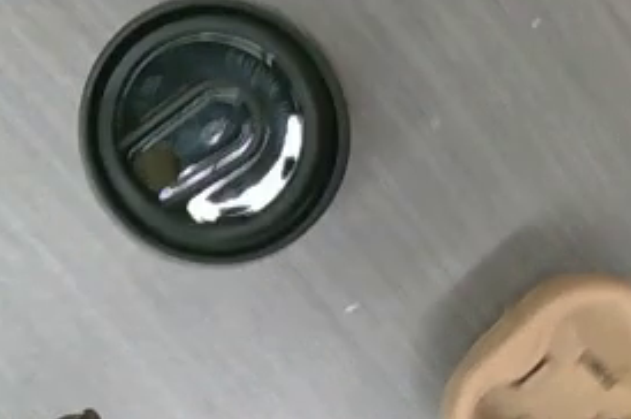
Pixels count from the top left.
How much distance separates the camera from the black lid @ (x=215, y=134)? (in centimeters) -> 29.1 cm
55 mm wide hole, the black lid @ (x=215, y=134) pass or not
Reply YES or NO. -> NO
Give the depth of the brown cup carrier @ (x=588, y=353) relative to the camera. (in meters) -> 0.404 m
